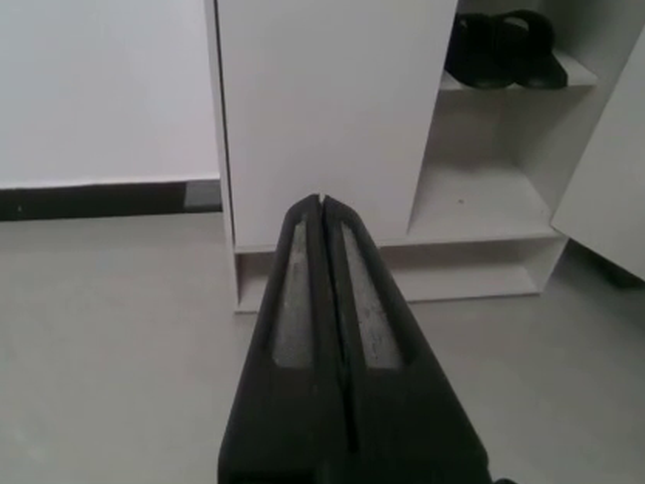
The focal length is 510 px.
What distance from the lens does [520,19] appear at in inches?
33.92

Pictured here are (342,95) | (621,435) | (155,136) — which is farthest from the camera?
(155,136)

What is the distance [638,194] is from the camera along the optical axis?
0.777 m

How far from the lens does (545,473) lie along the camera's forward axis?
783 millimetres

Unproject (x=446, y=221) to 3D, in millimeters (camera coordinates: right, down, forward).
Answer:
(215, -36, 910)

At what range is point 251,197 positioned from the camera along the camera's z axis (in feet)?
2.441

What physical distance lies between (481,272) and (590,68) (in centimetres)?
40.0

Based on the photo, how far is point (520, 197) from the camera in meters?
0.971

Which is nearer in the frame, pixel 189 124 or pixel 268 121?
pixel 268 121

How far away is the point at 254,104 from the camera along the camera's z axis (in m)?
0.644

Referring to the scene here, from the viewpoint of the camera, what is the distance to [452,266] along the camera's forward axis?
3.341ft

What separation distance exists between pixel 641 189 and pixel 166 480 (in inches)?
31.75

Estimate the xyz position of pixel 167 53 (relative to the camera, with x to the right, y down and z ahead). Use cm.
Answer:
(-28.1, -34.2, 89.3)

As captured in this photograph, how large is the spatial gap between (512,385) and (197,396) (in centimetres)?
52.8

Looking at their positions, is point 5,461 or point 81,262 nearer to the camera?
point 5,461

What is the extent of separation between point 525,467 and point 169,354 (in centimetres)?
59.1

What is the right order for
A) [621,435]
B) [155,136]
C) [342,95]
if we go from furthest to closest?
1. [155,136]
2. [621,435]
3. [342,95]

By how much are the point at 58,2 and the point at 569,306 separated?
1.074 metres

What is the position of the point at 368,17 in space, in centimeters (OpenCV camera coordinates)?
(5.4, -26.4, 59.8)

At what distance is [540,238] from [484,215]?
0.099 m

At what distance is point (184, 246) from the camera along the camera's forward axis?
1.046m

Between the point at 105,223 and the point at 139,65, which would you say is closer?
the point at 139,65

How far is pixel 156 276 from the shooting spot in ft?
3.241
